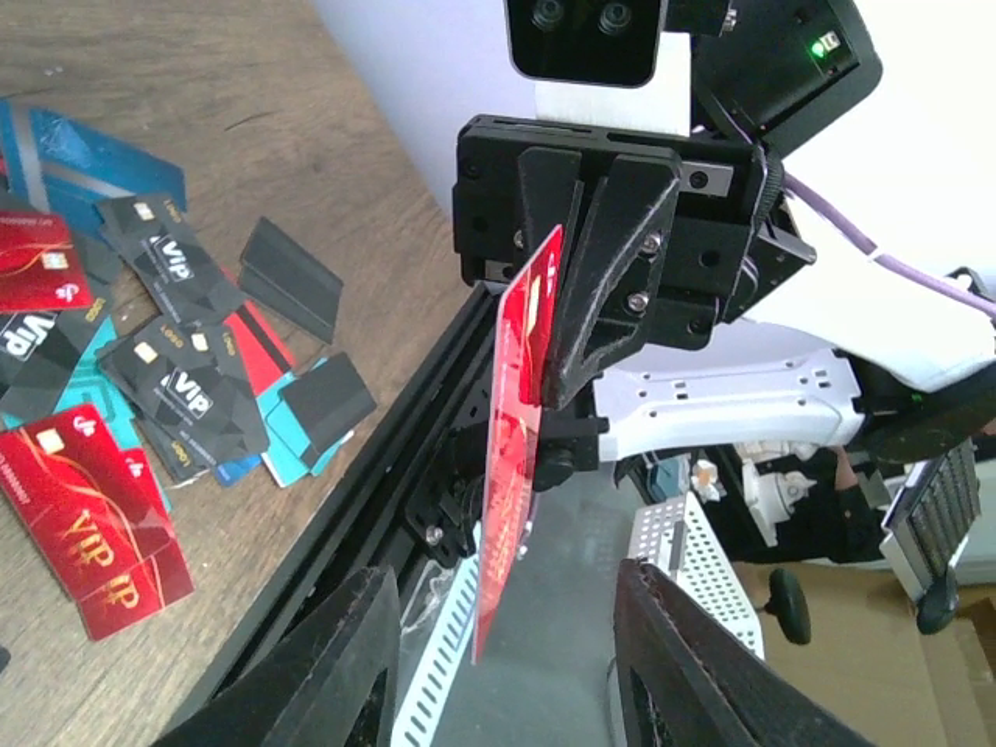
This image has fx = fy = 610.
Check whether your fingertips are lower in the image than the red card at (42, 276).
yes
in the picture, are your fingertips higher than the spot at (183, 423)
no
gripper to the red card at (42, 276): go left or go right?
left
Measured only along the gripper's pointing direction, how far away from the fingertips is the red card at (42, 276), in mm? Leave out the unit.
235
